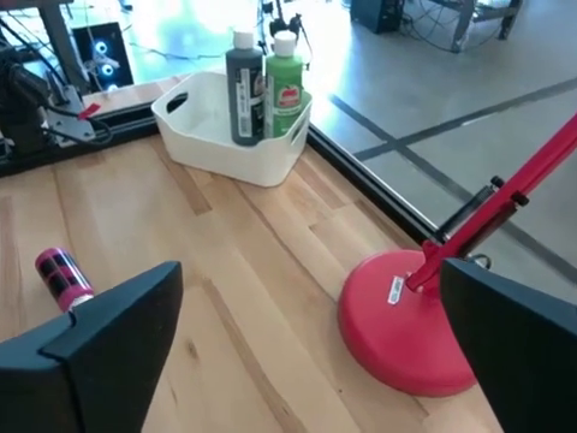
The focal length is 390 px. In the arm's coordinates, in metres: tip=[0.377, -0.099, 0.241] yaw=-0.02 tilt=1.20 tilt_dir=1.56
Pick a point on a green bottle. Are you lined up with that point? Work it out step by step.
Green bottle: at (286, 82)
Where the gripper would land if lowered straight down: below the picture
Error right in the picture ≈ -0.012 m
Error up in the picture ≈ 0.411 m
Picture right, in the arm's axes = (cos(yaw), sin(yaw)) = (cos(-0.02), sin(-0.02)) = (1.000, -0.020)
Picture up, in the arm's axes = (-sin(yaw), cos(yaw)) = (0.020, 1.000)
Move = error right × picture right + error up × picture up = -0.012 × (1.000, -0.020) + 0.411 × (0.020, 1.000) = (-0.004, 0.411) m
Goal = tip + move = (0.377, -0.099) + (-0.004, 0.411) = (0.373, 0.312) m
Distance to move = √((-0.004)² + 0.411²) = 0.411 m
Lined up (within 0.02 m)? 0.411 ≥ 0.02, so no
